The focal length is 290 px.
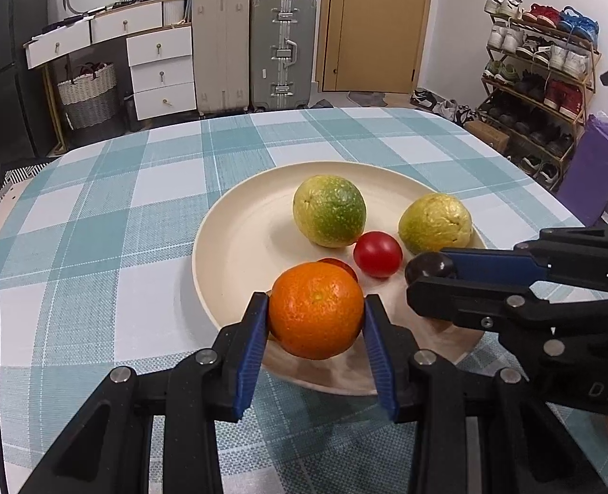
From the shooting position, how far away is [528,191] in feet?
0.97

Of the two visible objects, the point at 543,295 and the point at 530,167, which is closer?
the point at 543,295

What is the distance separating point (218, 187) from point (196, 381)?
21.8 centimetres

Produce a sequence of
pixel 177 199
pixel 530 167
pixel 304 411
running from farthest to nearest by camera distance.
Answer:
pixel 530 167, pixel 177 199, pixel 304 411

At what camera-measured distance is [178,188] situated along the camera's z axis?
260mm

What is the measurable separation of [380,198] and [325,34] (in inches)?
79.92

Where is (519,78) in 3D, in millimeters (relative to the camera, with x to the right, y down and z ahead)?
(1213, -928, 1111)

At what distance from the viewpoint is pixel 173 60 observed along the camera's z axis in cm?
114.5

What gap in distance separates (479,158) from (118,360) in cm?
45.7

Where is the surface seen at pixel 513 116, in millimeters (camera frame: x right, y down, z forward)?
(1172, -709, 1210)

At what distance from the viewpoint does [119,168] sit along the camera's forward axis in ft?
0.94

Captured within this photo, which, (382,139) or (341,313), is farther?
(382,139)

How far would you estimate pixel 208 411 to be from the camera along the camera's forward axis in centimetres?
6.5

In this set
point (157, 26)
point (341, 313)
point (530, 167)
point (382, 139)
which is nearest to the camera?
point (341, 313)

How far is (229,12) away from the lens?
1.05 metres

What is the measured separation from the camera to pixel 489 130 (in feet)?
4.14

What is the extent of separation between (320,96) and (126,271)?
204.8cm

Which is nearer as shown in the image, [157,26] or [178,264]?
[178,264]

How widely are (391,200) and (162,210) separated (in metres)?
0.20

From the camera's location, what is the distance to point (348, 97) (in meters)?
1.94

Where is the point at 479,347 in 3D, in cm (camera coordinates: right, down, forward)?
(11.0, 6.6, 15.4)

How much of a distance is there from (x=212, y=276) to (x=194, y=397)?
0.11 metres

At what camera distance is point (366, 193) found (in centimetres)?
24.9
